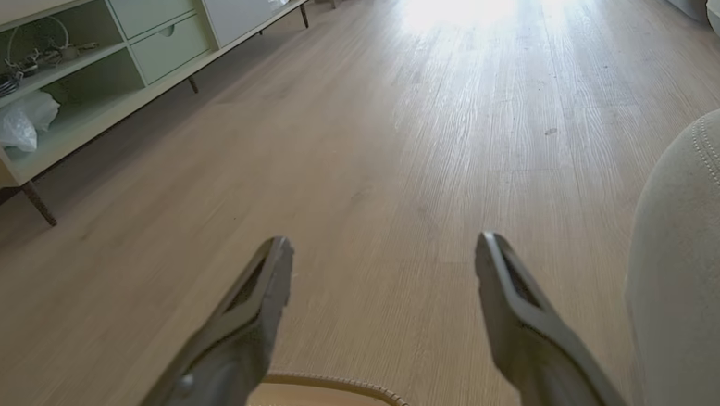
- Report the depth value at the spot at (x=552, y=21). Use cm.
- about 169.3cm
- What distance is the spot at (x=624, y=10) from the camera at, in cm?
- about 161.5cm
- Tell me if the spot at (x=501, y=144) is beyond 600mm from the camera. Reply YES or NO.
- YES
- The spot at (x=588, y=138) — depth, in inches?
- about 39.3in
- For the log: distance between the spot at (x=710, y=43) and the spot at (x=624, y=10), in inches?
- about 18.1in
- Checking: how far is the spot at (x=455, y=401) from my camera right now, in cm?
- about 59.1cm
